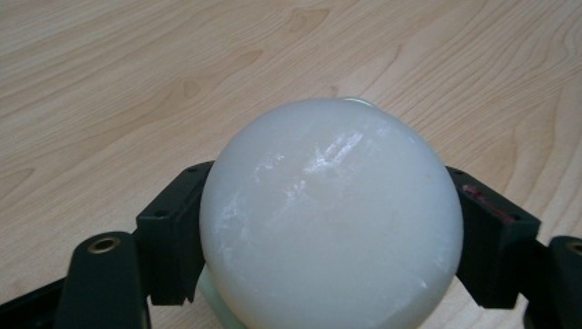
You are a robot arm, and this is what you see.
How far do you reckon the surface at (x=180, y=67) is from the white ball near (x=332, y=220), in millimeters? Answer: 192 mm.
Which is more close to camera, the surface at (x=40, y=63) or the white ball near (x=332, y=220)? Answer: The white ball near (x=332, y=220).
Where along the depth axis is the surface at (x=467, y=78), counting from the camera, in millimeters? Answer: 209 mm.
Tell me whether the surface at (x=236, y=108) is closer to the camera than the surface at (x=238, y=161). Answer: No.
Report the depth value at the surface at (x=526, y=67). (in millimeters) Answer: 213 mm.
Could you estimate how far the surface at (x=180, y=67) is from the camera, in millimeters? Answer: 210 mm.
